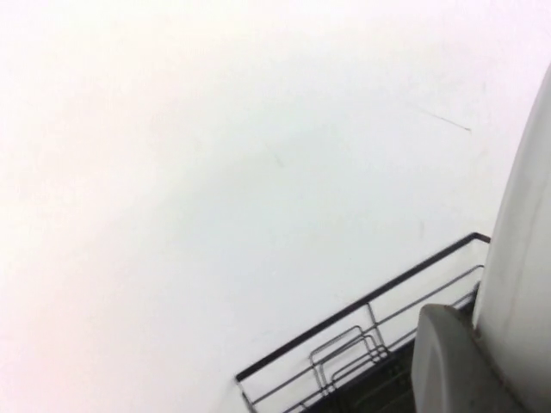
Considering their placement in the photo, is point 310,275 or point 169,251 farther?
point 310,275

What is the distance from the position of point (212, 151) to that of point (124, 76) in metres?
0.12

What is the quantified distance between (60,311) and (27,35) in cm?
29.1

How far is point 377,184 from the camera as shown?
2.300ft

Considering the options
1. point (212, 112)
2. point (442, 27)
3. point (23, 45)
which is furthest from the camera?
point (442, 27)

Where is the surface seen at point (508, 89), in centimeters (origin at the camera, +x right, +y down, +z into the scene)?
(33.1, -17.6, 73.8)

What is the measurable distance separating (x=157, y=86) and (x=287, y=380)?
447mm

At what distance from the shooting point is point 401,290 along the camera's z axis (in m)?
0.78

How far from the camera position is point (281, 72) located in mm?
596

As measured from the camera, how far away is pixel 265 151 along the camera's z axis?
619 millimetres

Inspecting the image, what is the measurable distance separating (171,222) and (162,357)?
0.588ft

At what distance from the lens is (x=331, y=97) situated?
2.076 ft

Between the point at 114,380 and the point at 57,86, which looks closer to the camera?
the point at 57,86

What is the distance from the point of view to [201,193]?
0.60 m

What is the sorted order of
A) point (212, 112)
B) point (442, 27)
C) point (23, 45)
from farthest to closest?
point (442, 27), point (212, 112), point (23, 45)

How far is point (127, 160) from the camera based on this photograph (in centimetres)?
55.6

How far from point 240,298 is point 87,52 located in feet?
1.11

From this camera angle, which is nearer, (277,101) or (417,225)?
(277,101)

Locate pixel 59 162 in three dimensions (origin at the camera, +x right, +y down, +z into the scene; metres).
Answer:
(-0.215, -0.052, 0.529)

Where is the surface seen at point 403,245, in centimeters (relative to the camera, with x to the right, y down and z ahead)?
(18.8, 4.6, 75.1)

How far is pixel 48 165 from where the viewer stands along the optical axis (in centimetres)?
52.6

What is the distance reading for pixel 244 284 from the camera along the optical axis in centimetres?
66.3

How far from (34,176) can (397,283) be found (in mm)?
507
